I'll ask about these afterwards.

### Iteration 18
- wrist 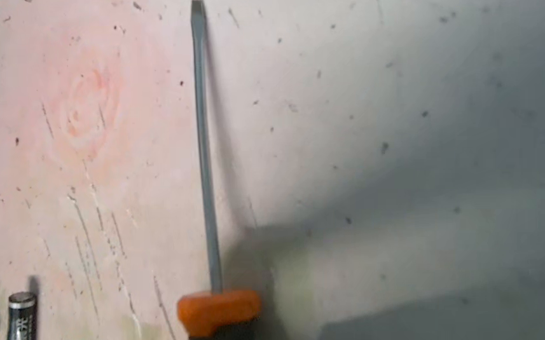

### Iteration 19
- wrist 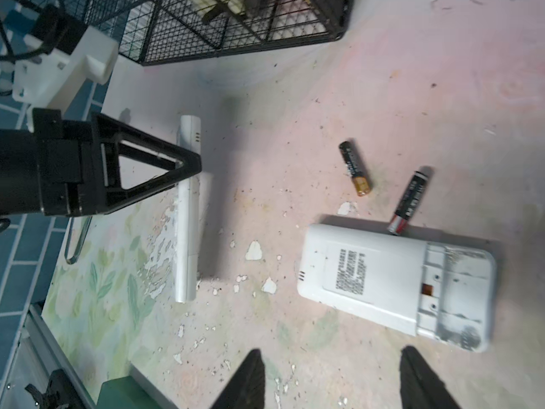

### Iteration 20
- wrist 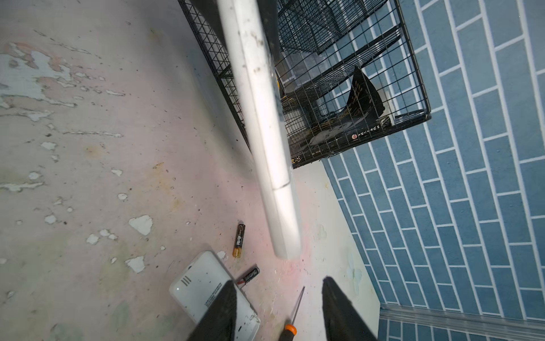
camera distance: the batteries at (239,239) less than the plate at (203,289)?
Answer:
no
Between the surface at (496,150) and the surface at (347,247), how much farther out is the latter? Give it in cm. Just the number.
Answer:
17.0
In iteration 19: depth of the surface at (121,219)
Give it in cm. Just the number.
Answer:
47.1
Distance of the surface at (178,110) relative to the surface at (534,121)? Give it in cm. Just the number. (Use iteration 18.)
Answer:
8.6
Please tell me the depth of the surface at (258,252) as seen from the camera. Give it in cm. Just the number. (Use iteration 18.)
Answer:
10.9
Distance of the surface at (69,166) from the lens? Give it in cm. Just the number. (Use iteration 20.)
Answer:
16.7
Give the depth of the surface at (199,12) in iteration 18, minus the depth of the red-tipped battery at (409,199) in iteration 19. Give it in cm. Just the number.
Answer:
-5.9
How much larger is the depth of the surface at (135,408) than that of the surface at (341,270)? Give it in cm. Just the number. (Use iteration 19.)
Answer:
13.2
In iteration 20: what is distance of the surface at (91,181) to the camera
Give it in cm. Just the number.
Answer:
17.5
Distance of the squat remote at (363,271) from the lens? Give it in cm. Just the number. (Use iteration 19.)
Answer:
18.2
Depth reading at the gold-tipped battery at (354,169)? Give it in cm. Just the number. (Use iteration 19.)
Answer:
20.8
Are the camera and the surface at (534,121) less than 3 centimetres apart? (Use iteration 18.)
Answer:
no
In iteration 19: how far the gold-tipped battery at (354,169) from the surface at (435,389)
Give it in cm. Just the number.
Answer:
15.7
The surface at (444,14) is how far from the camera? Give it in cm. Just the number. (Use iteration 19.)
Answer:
18.7
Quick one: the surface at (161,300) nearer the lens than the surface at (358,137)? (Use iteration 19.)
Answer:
no
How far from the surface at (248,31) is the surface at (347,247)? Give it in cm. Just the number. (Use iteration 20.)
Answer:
59.9
